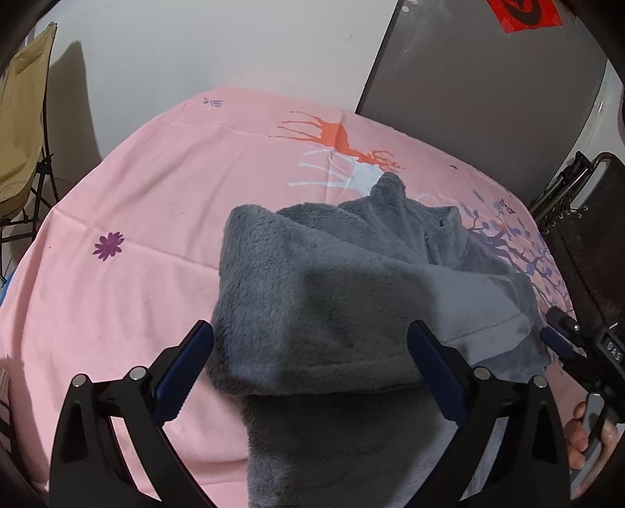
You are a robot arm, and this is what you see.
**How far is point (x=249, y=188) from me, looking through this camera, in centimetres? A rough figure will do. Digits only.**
26

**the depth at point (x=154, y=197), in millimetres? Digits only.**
216

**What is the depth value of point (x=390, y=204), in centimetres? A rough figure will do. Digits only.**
24

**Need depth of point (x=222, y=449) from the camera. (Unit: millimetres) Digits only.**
104

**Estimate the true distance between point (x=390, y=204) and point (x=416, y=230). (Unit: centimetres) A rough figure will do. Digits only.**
5

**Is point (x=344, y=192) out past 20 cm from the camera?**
yep

